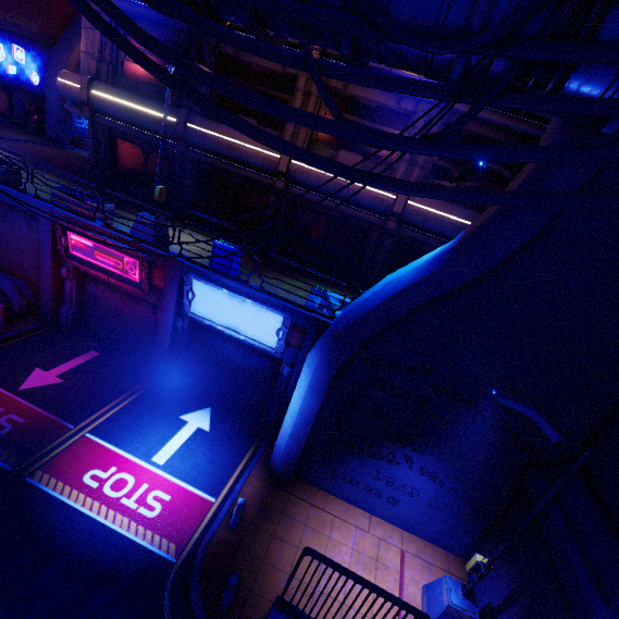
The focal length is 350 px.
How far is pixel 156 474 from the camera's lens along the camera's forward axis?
9662mm

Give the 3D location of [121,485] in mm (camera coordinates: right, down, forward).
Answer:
(-4995, 4708, 9085)

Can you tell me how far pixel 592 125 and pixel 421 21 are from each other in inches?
103

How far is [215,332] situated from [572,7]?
11.9 metres

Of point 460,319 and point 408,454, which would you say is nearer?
point 460,319

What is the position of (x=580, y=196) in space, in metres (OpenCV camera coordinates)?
(3.16, -1.31, 4.11)

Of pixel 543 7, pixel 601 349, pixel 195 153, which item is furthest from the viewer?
pixel 195 153

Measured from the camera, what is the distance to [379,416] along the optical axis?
933cm

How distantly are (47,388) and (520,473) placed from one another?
46.6 ft

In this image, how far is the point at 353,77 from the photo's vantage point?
463cm

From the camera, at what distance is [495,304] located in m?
7.70

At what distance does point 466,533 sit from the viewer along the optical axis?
9654mm

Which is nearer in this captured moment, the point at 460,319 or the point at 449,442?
the point at 460,319

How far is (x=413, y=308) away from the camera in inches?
311

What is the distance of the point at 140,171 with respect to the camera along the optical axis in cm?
1818

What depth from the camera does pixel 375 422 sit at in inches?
371

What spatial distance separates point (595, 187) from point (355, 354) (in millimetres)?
5925

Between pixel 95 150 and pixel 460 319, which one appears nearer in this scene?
pixel 460 319

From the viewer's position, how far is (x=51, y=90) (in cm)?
2459

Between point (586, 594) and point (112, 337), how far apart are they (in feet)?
52.6

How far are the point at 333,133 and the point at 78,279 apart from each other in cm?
1339

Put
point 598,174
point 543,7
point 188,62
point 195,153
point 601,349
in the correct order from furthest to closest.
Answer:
point 195,153, point 601,349, point 598,174, point 188,62, point 543,7

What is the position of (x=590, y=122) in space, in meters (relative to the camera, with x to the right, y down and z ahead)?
(3.71, -2.46, 4.69)
